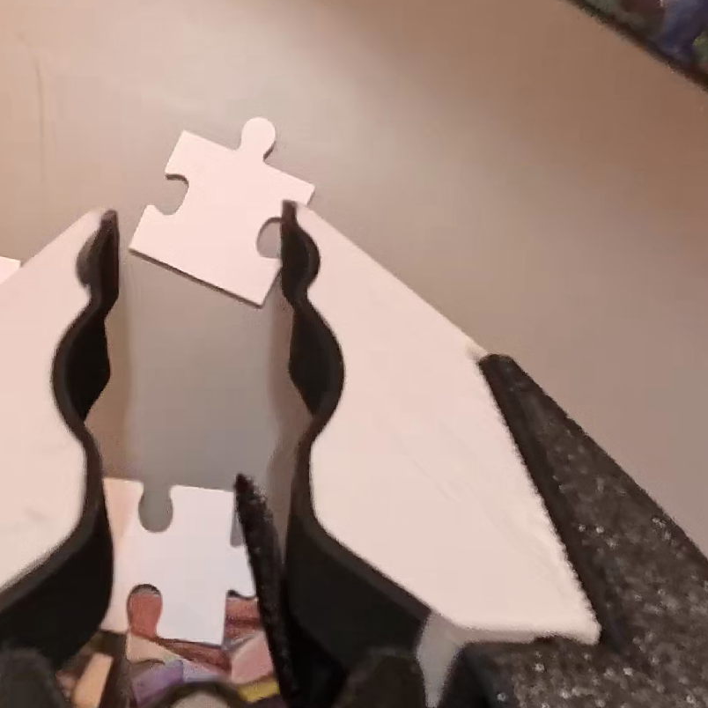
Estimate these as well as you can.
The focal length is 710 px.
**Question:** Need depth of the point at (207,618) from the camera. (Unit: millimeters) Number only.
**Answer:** 154

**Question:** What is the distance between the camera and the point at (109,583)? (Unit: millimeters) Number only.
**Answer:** 76

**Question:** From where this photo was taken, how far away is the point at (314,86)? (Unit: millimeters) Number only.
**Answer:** 168

